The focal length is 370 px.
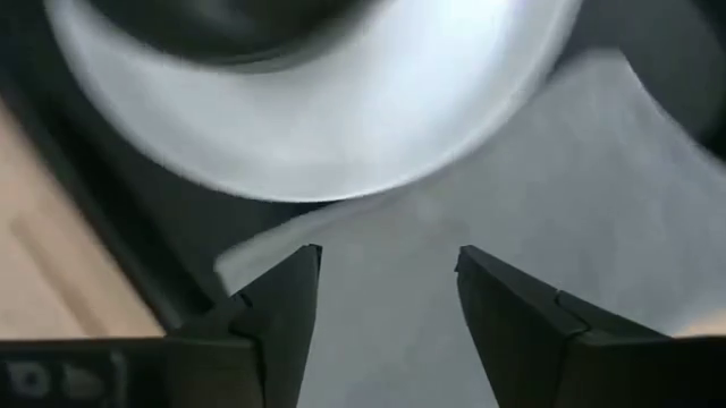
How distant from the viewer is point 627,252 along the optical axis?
19.8cm

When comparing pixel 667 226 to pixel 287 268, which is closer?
pixel 287 268

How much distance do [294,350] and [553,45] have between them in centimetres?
20.7

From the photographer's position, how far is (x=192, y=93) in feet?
0.683

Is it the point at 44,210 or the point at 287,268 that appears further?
the point at 44,210

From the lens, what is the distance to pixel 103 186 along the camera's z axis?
21.3 cm

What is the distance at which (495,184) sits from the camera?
204mm

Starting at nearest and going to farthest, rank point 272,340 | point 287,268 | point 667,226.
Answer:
point 272,340 → point 287,268 → point 667,226

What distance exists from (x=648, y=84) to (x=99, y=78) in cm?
30.9

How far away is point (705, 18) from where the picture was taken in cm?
19.6

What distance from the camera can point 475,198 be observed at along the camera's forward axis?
205 mm

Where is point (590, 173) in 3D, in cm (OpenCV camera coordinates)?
(12.5, -1.6, 20.1)

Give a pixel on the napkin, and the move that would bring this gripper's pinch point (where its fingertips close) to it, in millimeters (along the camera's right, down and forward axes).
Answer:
(545, 204), offset (90, -18, 93)

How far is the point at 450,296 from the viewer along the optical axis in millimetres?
206

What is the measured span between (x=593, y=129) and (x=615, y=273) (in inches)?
3.12

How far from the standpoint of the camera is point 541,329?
65mm

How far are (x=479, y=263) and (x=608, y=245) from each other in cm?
15.2

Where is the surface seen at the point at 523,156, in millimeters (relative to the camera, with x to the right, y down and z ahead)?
(89, -26, 203)
